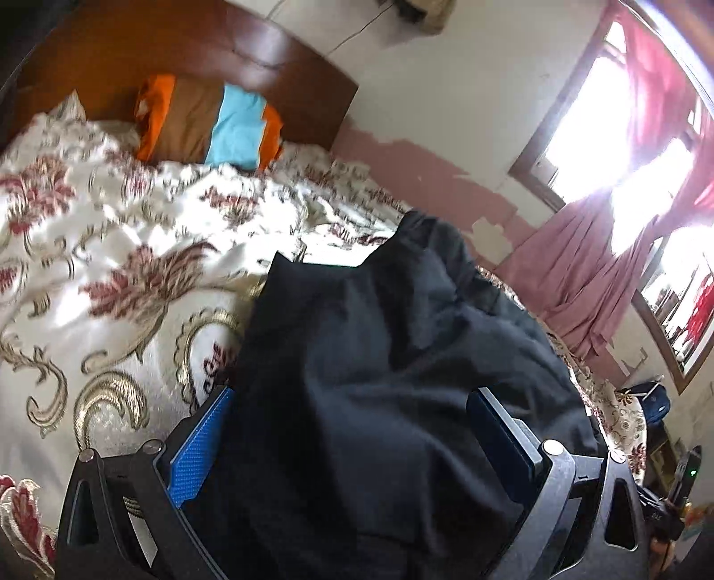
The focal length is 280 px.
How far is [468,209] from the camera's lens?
1129 millimetres

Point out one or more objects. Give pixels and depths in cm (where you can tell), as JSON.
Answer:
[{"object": "wooden headboard", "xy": [232, 57]}, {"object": "jacket", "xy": [401, 357], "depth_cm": 13.8}]

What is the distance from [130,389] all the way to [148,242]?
10.58 inches

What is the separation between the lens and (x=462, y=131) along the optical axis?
1012 mm

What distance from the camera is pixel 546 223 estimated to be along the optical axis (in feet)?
3.132

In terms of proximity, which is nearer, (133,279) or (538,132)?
(133,279)

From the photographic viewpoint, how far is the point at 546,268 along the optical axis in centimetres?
98.8

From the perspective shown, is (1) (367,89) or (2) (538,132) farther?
(1) (367,89)

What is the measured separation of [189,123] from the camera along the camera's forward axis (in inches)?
18.00

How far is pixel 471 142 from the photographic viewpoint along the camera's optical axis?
101.3 centimetres

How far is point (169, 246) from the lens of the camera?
0.292 metres

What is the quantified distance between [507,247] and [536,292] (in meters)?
0.244

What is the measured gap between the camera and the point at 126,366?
0.094m

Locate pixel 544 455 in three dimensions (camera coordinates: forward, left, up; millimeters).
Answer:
(58, -56, -43)

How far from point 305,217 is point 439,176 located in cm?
84.5

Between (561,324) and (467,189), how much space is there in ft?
2.495

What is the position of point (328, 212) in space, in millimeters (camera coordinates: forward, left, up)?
(626, 58, 233)

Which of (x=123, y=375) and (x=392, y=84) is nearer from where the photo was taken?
(x=123, y=375)
